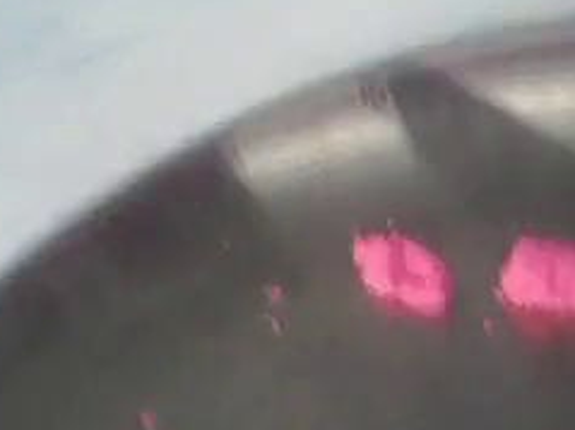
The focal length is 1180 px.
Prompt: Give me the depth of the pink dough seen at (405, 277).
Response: 16.5 centimetres

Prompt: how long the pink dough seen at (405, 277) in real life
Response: 1.5 centimetres

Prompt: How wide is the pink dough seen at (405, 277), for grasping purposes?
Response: 1.0 centimetres

